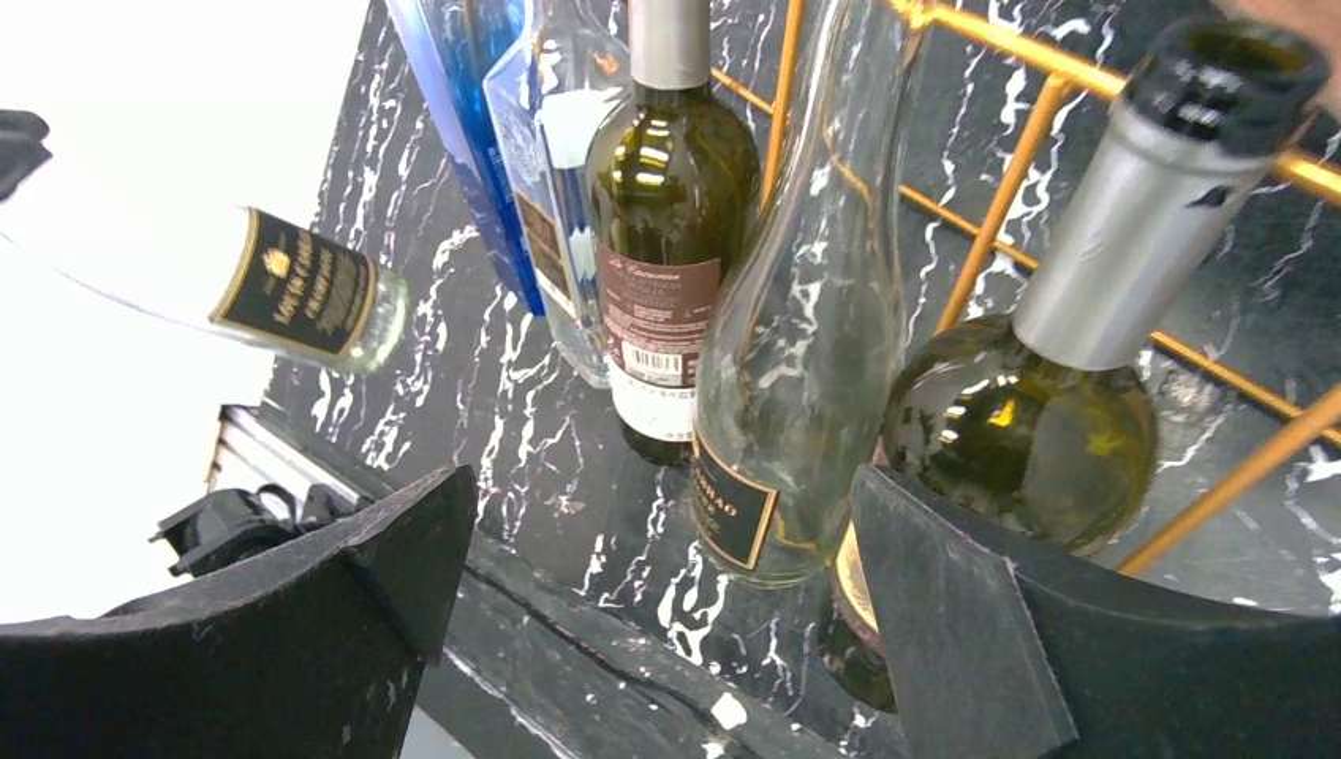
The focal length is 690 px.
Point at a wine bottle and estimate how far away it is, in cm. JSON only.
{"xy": [802, 347], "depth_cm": 22.8}
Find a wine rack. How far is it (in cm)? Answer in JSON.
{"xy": [1072, 75], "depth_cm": 15.4}
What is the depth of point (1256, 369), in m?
0.29
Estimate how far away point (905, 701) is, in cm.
11.6
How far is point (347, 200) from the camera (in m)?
0.71
